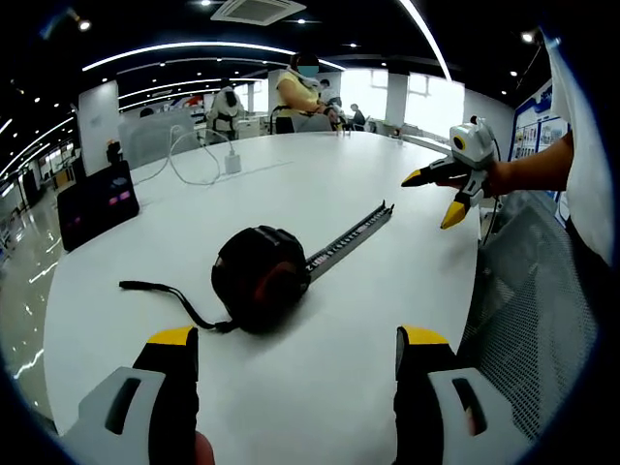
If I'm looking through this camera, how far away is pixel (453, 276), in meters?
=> 0.241
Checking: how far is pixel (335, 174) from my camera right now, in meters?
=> 0.566
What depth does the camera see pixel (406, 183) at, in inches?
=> 12.1
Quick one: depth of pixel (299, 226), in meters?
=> 0.333
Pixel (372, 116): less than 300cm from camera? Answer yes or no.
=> No.
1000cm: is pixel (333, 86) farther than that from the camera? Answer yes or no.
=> No.
